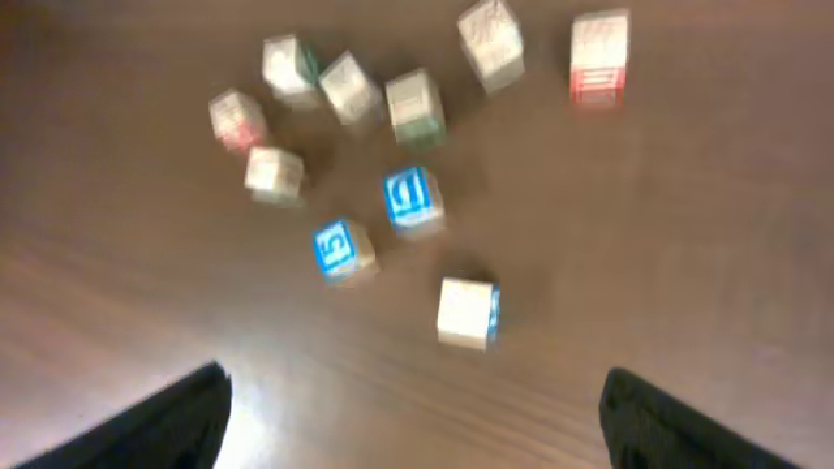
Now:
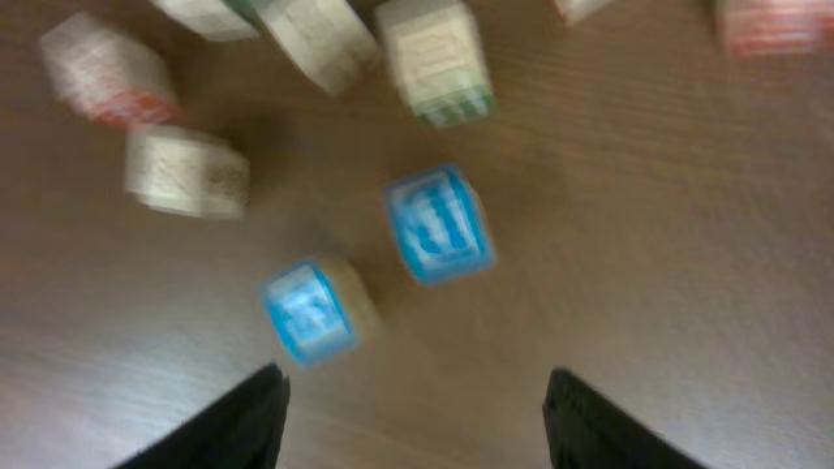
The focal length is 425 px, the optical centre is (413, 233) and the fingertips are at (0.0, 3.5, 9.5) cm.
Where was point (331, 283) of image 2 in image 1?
[348, 228]
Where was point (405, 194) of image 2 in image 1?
[393, 180]
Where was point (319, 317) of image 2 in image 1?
[336, 243]
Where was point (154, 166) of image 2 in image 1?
[255, 165]
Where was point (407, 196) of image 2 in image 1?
[394, 180]
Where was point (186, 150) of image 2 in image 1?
[272, 154]
